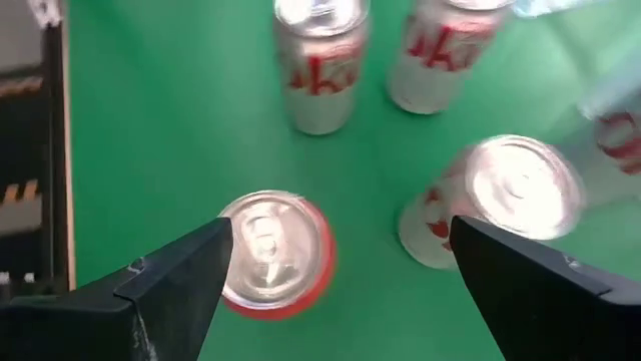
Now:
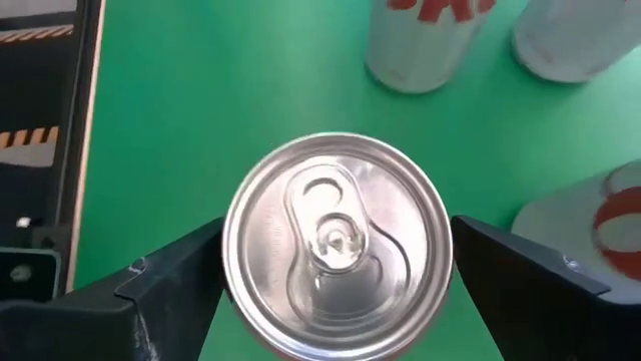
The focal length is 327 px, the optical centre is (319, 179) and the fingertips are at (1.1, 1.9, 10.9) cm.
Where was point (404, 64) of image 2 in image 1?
[310, 118]
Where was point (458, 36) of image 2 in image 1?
[339, 99]
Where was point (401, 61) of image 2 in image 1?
[307, 117]
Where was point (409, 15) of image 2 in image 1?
[303, 92]
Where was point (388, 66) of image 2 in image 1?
[300, 120]
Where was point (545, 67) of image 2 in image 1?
[410, 107]
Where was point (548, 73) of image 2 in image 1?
[413, 110]
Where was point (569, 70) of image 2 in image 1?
[424, 108]
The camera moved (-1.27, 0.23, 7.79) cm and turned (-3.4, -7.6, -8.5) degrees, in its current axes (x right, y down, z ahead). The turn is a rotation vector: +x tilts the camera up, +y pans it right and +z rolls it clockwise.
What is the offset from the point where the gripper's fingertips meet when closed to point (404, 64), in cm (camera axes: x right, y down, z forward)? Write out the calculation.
Match in image 1: (310, 118)
Lens distortion: small
Without the rotation = (310, 118) rotated by (3.4, 7.6, 8.5) degrees = (364, 100)
Parallax in x = 364 - 404 = -40 px
Pixels from centre = 364 - 319 = 45 px
Depth = (focal length × move right - pixels from centre × move ahead) / parallax = (327 × (-1.27) - 45 × 7.79) / (-40) = (-415.29 - 350.55) / (-40) = -765.84 / (-40) = 19.1 cm
Right of the camera = (x - centre x) × depth / focal length = (404 - 319) × 19.1 / 327 = 5.0 cm
Down from the camera = (y - centre y) × depth / focal length = (64 - 179) × 19.1 / 327 = -6.7 cm
Offset = (right, down, depth) - fingertips = (5.0, -6.7, 19.1) - (1.1, 1.9, 10.9) = (3.9, -8.6, 8.2) cm
Would the fingertips close on that exact spot? no
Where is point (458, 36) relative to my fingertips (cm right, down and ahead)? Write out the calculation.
Match in image 1: (339, 99)
Lens distortion: small
Without the rotation = (339, 99) rotated by (3.4, 7.6, 8.5) degrees = (397, 84)
Parallax in x = 397 - 458 = -61 px
Pixels from centre = 397 - 319 = 78 px
Depth = (focal length × move right - pixels from centre × move ahead) / parallax = (327 × (-1.27) - 78 × 7.79) / (-61) = (-415.29 - 607.62) / (-61) = -1022.91 / (-61) = 16.8 cm
Right of the camera = (x - centre x) × depth / focal length = (458 - 319) × 16.8 / 327 = 7.1 cm
Down from the camera = (y - centre y) × depth / focal length = (36 - 179) × 16.8 / 327 = -7.3 cm
Offset = (right, down, depth) - fingertips = (7.1, -7.3, 16.8) - (1.1, 1.9, 10.9) = (6.0, -9.2, 5.9) cm
Would the fingertips close on that exact spot? no
